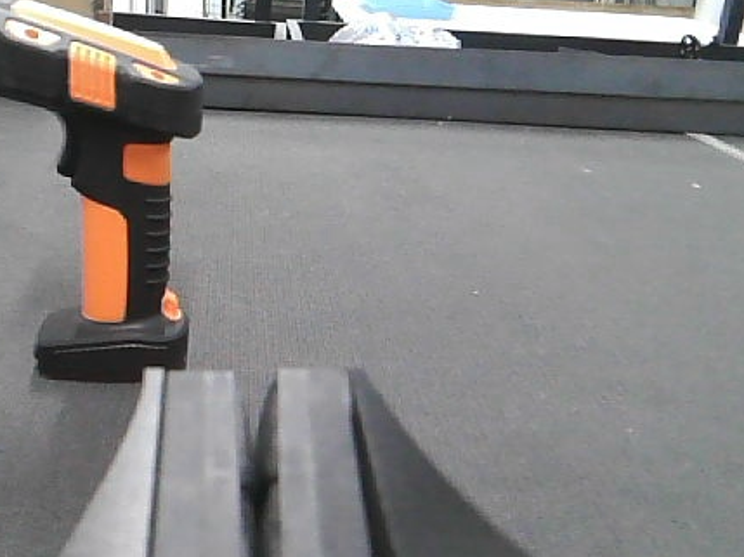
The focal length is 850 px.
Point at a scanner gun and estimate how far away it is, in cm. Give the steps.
Position in the image: (103, 200)
Endpoints: (93, 19), (93, 377)
Apparent size = 377 - 19 = 358 px
Real size ~ 17.7 cm
Distance = focal length * real size / apparent size = 850 * 17.7 / 358 = 42.0 cm
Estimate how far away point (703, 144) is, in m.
0.946
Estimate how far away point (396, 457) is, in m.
0.093
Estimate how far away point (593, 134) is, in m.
0.967
